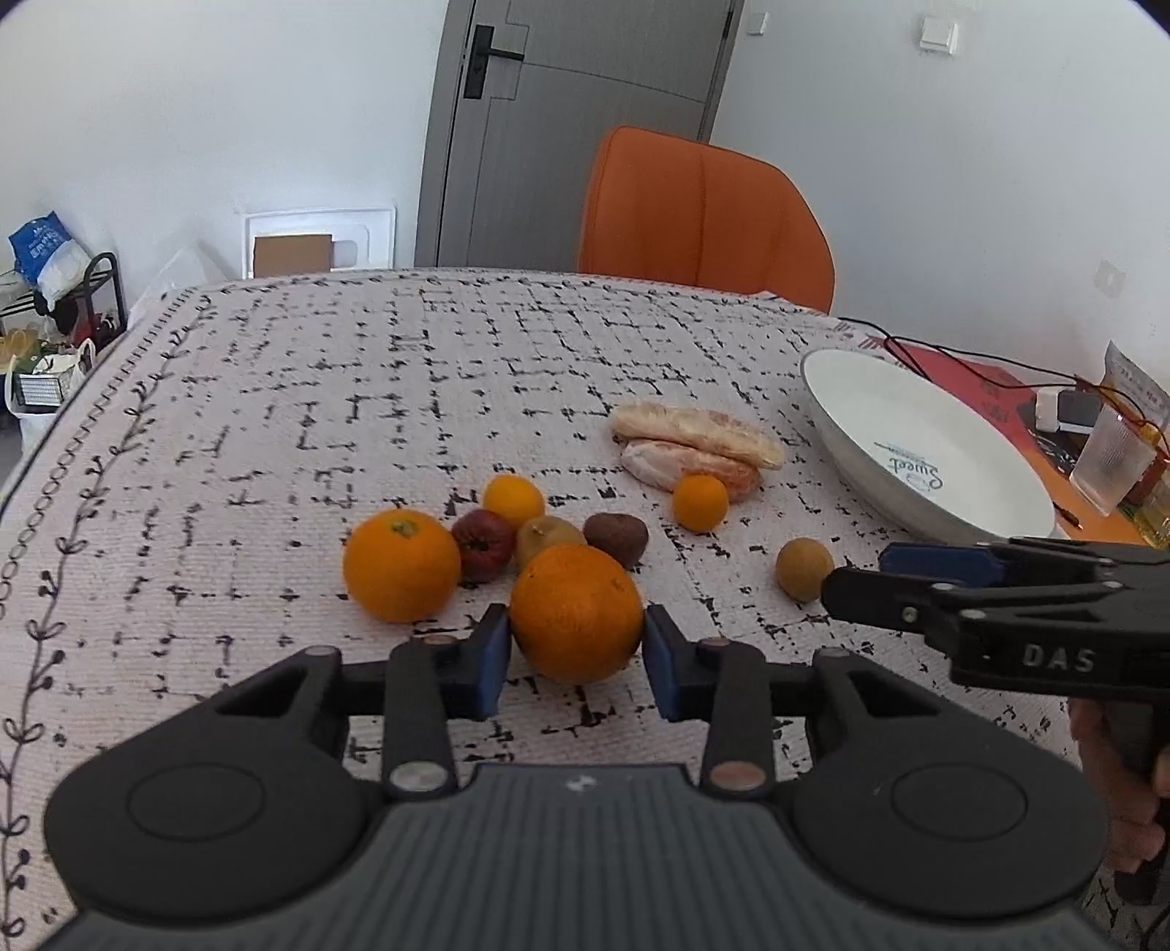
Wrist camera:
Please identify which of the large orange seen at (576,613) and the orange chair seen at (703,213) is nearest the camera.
The large orange
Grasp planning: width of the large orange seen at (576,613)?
3.3 centimeters
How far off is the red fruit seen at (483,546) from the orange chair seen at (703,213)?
76.6 centimeters
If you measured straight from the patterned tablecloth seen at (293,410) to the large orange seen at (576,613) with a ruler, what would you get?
19.8 centimeters
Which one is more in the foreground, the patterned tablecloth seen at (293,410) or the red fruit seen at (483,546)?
The red fruit
